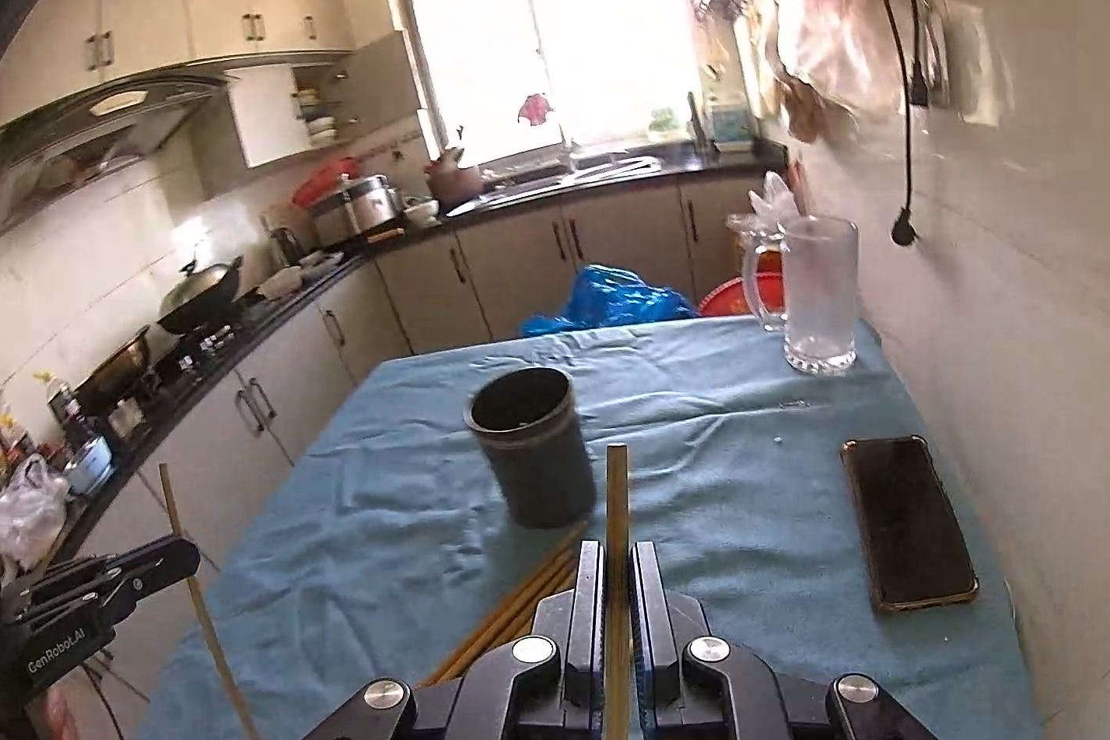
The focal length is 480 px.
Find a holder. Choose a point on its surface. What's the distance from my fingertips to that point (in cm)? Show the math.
Where the fingertips would meet: pixel (612, 562), depth ~ 12.9 cm
Holder: pixel (533, 458), depth ~ 32.4 cm
Ahead = object depth - fingertip depth = 32.4 - 12.9 = 19.5 cm
Right of the fingertips ~ -5.3 cm
Down from the fingertips ~ -1.8 cm
Distance = sqrt(ahead**2 + right**2 + down**2) = sqrt(19.5**2 + (-5.3)**2 + (-1.8)**2) = 20.3 cm
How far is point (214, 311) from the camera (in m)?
1.009
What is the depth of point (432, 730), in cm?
6.0
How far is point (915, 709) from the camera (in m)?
0.194
